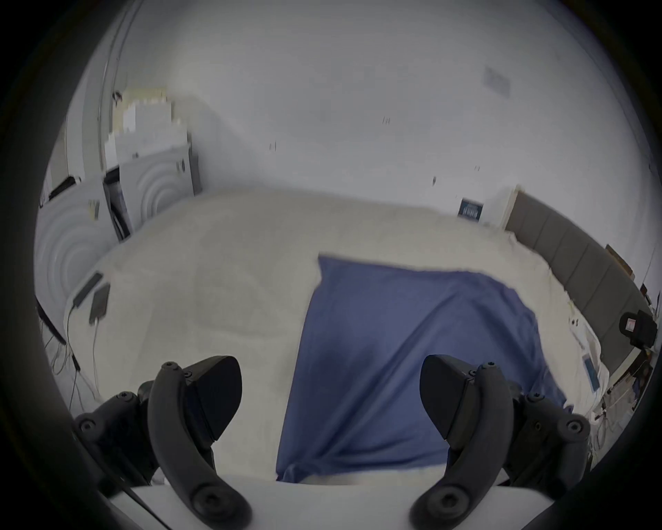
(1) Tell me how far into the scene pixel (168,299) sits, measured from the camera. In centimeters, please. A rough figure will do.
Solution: ~35 centimeters
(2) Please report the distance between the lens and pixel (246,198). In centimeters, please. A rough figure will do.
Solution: ~89 centimeters
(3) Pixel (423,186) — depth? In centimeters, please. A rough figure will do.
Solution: ~102 centimeters
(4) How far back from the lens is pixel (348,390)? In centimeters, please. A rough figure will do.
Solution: ~26 centimeters
